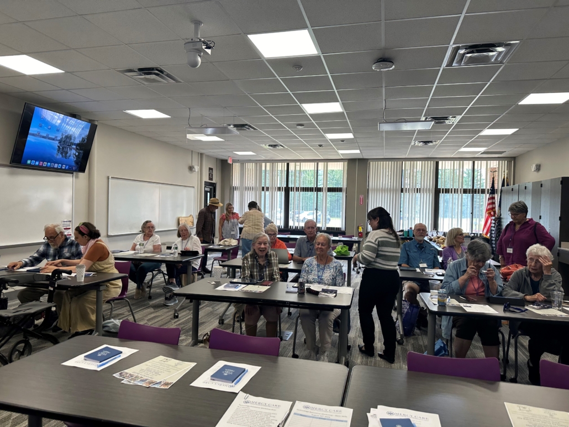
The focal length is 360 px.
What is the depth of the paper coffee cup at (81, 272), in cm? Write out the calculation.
Edges: (80, 263), (80, 282)
Physical span: about 18.6 cm
Span in pixels = 282 - 263 = 19 px
Depth = focal length * physical span / span in pixels = 360 * 18.6 / 19 = 352.4 cm
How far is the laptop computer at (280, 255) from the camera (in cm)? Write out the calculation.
Edges: (270, 249), (289, 262)
Physical span: about 32.1 cm
Span in pixels = sqrt((289 - 270)^2 + (262 - 249)^2) = 23 px
Depth = focal length * physical span / span in pixels = 360 * 32.1 / 23 = 502.4 cm
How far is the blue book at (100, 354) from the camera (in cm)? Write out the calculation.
Edges: (84, 358), (122, 352)
Physical span: about 20.5 cm
Span in pixels = sqrt((122 - 84)^2 + (358 - 352)^2) = 38 px
Depth = focal length * physical span / span in pixels = 360 * 20.5 / 38 = 194.2 cm
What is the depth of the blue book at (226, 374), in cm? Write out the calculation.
Edges: (210, 379), (246, 370)
Physical span: about 17.7 cm
Span in pixels = sqrt((246 - 210)^2 + (379 - 370)^2) = 37 px
Depth = focal length * physical span / span in pixels = 360 * 17.7 / 37 = 172.2 cm
